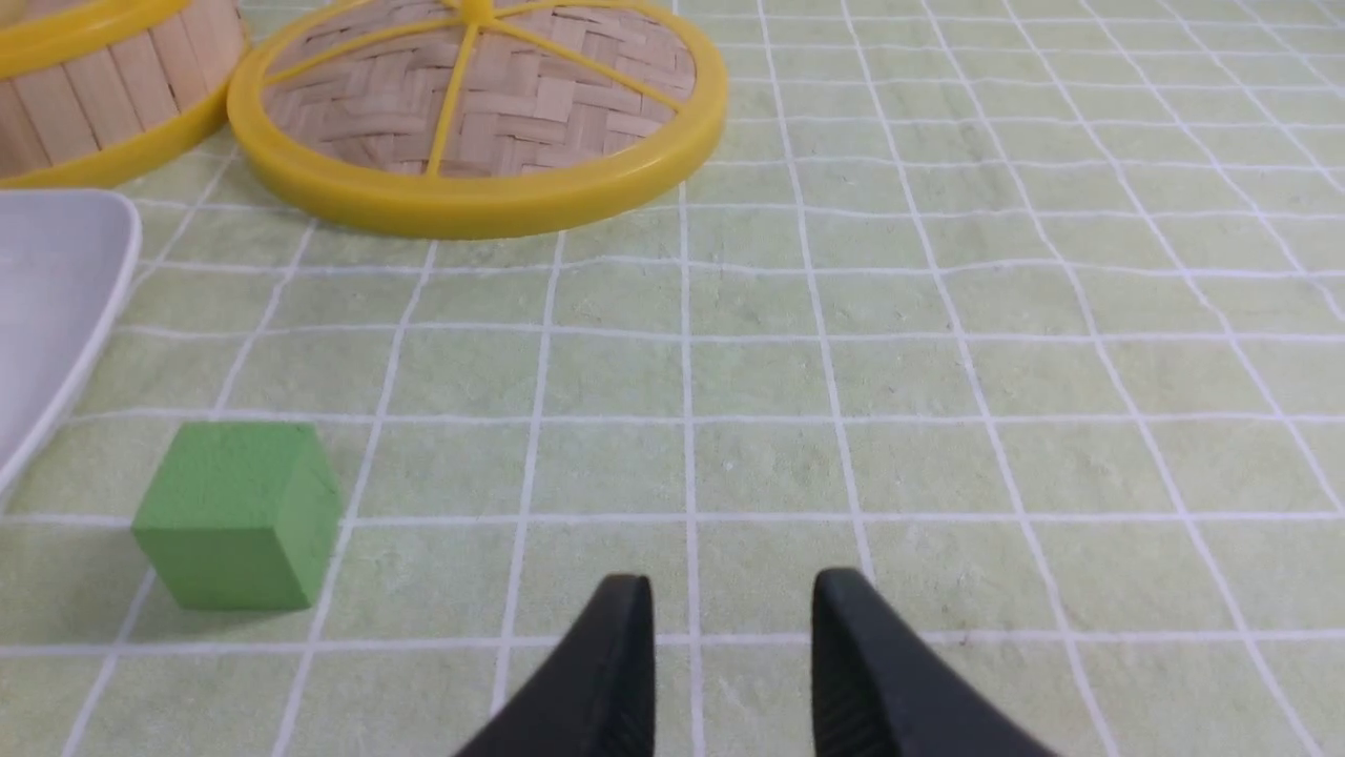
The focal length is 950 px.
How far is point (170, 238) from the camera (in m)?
0.388
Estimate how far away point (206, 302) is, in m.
0.358
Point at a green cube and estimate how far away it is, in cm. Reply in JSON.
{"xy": [238, 516], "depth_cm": 22.7}
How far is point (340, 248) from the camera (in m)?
0.384
